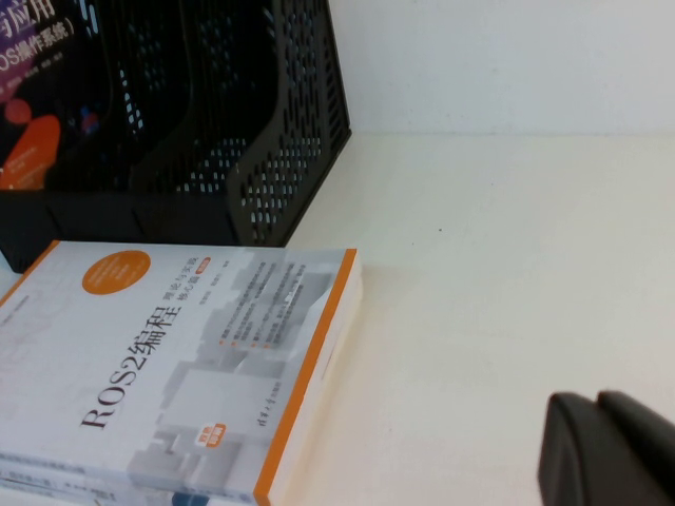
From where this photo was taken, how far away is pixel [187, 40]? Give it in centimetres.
62.1cm
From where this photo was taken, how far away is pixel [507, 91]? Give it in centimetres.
60.5cm
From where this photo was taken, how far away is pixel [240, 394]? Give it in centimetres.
36.2cm
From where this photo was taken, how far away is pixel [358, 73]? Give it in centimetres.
64.2cm
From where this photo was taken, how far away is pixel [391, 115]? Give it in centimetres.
66.0cm
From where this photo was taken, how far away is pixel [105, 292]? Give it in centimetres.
45.6cm
